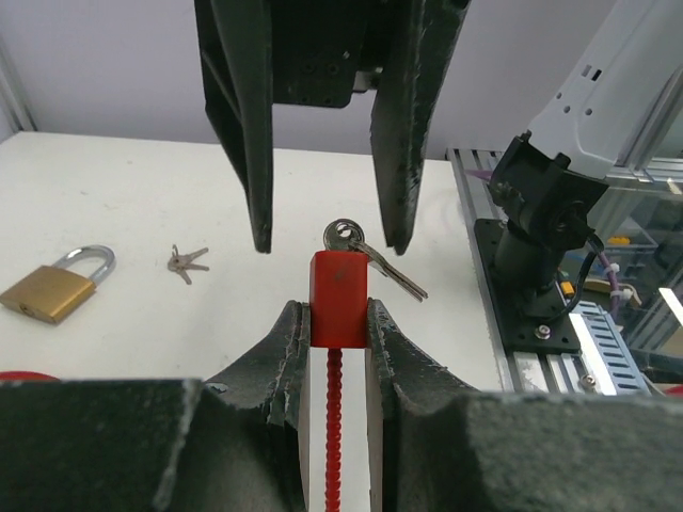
how far apart the point at x=2, y=322 and the point at x=413, y=147
Measure in meters. Reply in plain English.
I'd say 0.426 m.

Is the point at x=259, y=394 nearer to the camera than the point at x=413, y=147, or the other way round? Reply in plain English.
The closer one is the point at x=259, y=394.

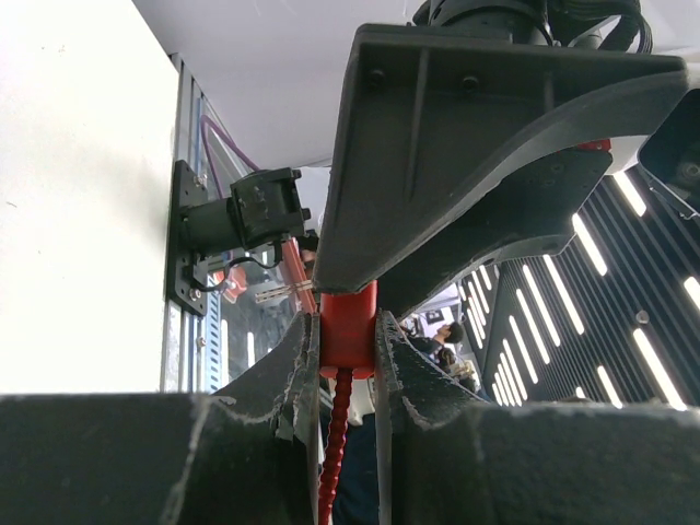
how far apart the point at x=462, y=97 and the point at x=677, y=118
Measure in meters. Reply in plain English.
I'd say 0.094 m.

Is the point at x=462, y=97 nearer to the camera than the point at x=573, y=317, or the other way round? Reply in plain English.
The closer one is the point at x=462, y=97.

